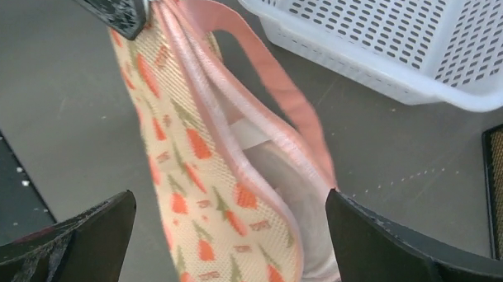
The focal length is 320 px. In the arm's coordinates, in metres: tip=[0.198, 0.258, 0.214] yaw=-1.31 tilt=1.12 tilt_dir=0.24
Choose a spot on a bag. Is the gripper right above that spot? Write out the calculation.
Bag: pixel (244, 180)
Going straight down, the gripper lands at: (226, 221)
Gap right in the picture ~ 0.009 m
Gap up in the picture ~ 0.013 m
Picture right, in the arm's axes = (cos(yaw), sin(yaw)) = (cos(-1.31), sin(-1.31)) = (0.258, -0.966)
Picture up, in the arm's axes = (-sin(yaw), cos(yaw)) = (0.966, 0.258)
Move = gap right * picture right + gap up * picture up = 0.009 * (0.258, -0.966) + 0.013 * (0.966, 0.258) = (0.015, -0.005) m
Target = tip + move = (0.198, 0.258) + (0.015, -0.005) = (0.213, 0.253) m
Length of the move = sqrt(0.015**2 + (-0.005)**2) = 0.016 m
Lined up (within 0.02 m)? 0.016 < 0.02, so yes
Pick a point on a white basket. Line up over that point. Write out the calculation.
White basket: pixel (408, 25)
Going straight down, the gripper lands at: (226, 221)
Gap right in the picture ~ 0.218 m
Gap up in the picture ~ 0.232 m
Picture right, in the arm's axes = (cos(yaw), sin(yaw)) = (cos(-1.31), sin(-1.31)) = (0.258, -0.966)
Picture up, in the arm's axes = (-sin(yaw), cos(yaw)) = (0.966, 0.258)
Move = gap right * picture right + gap up * picture up = 0.218 * (0.258, -0.966) + 0.232 * (0.966, 0.258) = (0.280, -0.151) m
Target = tip + move = (0.198, 0.258) + (0.280, -0.151) = (0.478, 0.107) m
Length of the move = sqrt(0.280**2 + (-0.151)**2) = 0.318 m
Lined up to begin with (within 0.02 m)? 0.318 >= 0.02, so no
